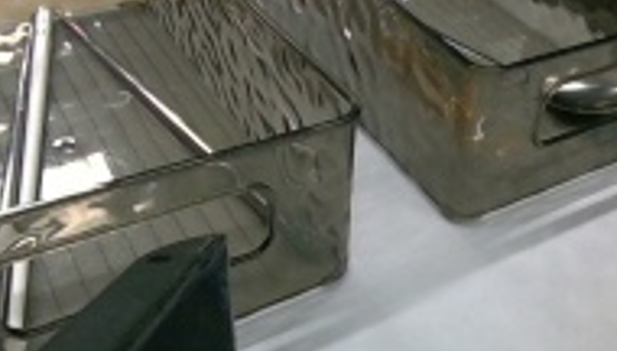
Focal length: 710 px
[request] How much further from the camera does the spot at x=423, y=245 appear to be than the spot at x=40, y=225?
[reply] 3.5 inches
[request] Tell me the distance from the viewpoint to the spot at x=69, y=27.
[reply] 16.7 inches
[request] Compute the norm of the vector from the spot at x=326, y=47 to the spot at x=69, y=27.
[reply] 6.1 inches
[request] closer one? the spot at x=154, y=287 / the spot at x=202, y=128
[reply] the spot at x=154, y=287
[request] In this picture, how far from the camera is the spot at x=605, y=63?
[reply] 10.8 inches
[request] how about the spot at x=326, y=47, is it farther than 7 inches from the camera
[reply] yes
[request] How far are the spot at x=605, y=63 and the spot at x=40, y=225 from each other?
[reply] 8.4 inches
